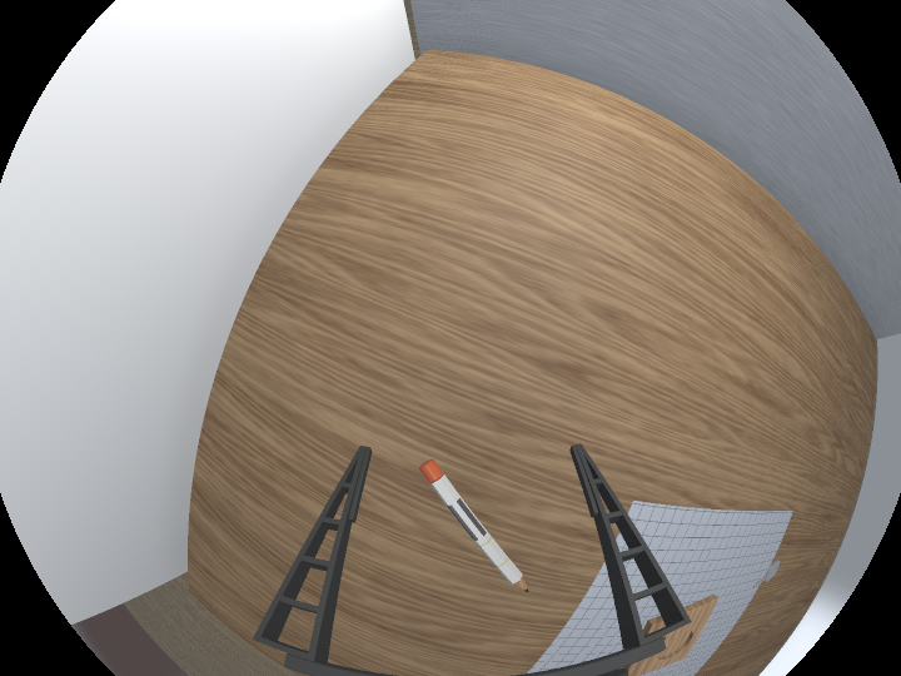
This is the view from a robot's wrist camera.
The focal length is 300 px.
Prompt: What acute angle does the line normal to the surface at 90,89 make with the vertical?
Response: 90 degrees

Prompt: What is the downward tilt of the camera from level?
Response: 80 degrees

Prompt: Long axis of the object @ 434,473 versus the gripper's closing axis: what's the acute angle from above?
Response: 56 degrees

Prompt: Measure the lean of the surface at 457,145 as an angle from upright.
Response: 90 degrees

